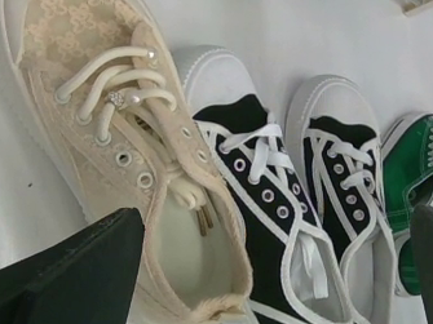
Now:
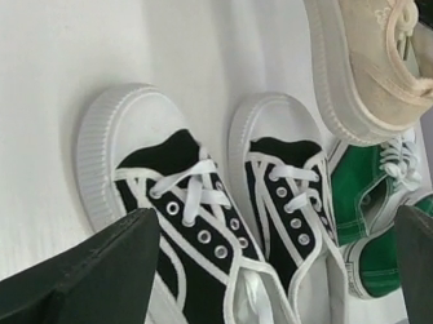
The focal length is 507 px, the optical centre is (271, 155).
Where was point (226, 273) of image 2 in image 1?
[287, 232]
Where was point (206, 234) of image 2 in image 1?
[269, 193]
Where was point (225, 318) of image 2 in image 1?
[282, 276]
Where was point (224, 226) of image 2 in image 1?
[287, 188]
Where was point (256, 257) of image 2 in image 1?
[314, 223]
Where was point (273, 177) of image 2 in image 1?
[331, 153]
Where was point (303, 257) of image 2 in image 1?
[357, 232]
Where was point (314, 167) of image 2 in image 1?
[369, 151]
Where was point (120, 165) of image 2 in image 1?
[195, 117]
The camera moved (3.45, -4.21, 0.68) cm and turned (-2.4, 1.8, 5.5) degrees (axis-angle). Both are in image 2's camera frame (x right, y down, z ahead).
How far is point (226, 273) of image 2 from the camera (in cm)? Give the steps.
In image 1: (287, 232)
Lens distortion: small
Corrected for the turn = (287, 232) rotated by (2.4, -1.8, -5.5) degrees = (277, 209)
Disparity in y = 209 − 273 = -64 px
Pixels from centre = 209 − 155 = 54 px
Depth = (focal length × move down − pixels from centre × move ahead) / disparity = (507 × (-4.21) − 54 × 0.68) / (-64) = (-2134.47 − 36.72) / (-64) = -2171.19 / (-64) = 33.9 cm
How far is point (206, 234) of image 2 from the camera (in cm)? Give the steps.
In image 1: (269, 193)
Lens distortion: small
Corrected for the turn = (269, 193) rotated by (2.4, -1.8, -5.5) degrees = (256, 173)
Disparity in y = 173 − 234 = -61 px
Pixels from centre = 173 − 155 = 18 px
Depth = (focal length × move down − pixels from centre × move ahead) / disparity = (507 × (-4.21) − 18 × 0.68) / (-61) = (-2134.47 − 12.24) / (-61) = -2146.71 / (-61) = 35.2 cm
